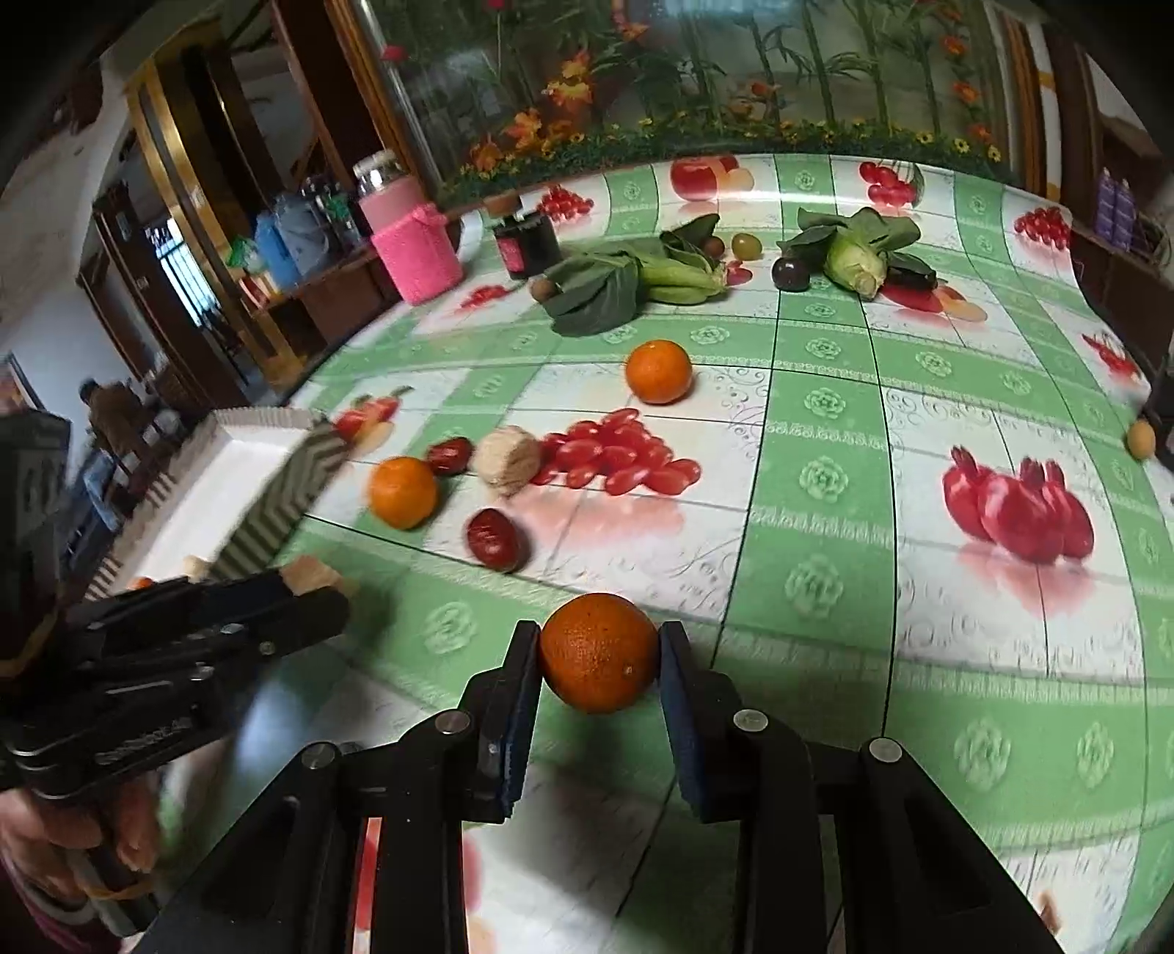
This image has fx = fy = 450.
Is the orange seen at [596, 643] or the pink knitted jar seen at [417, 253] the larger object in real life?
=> pink knitted jar
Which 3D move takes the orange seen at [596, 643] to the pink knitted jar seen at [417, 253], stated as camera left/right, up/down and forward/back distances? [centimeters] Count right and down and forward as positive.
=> -18.7, -31.6, 29.2
